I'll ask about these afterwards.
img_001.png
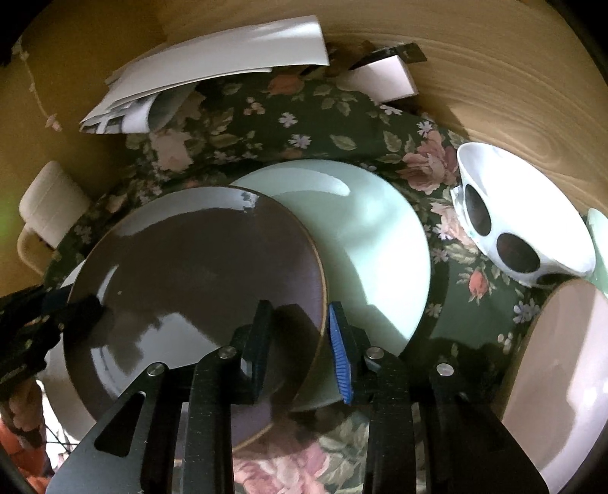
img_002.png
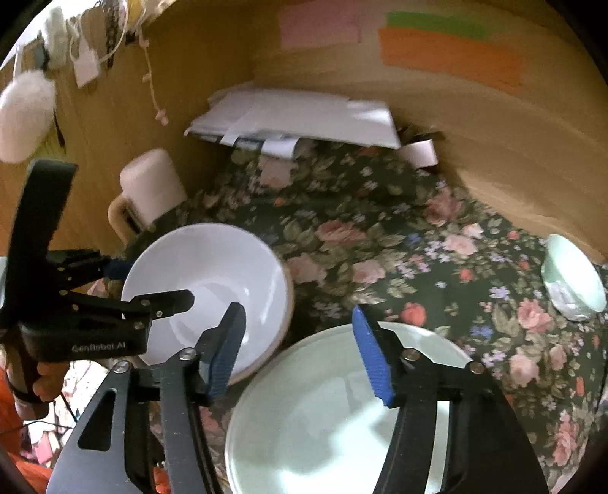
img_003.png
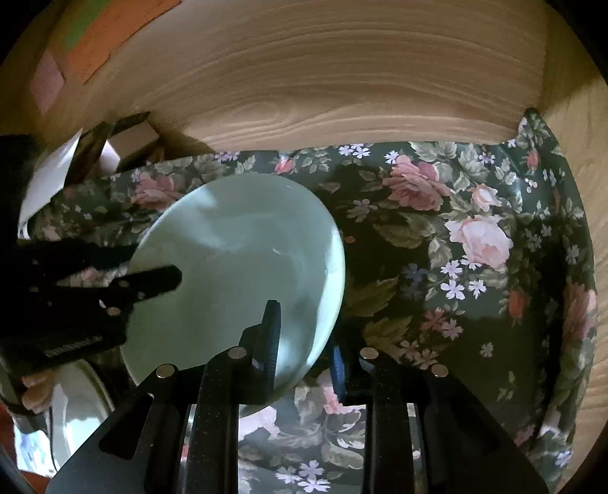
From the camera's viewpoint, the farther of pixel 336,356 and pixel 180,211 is pixel 180,211.
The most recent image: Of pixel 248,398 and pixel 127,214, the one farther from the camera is pixel 127,214.
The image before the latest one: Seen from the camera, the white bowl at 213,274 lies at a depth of 9in.
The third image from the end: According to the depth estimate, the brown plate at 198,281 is 6in from the camera.
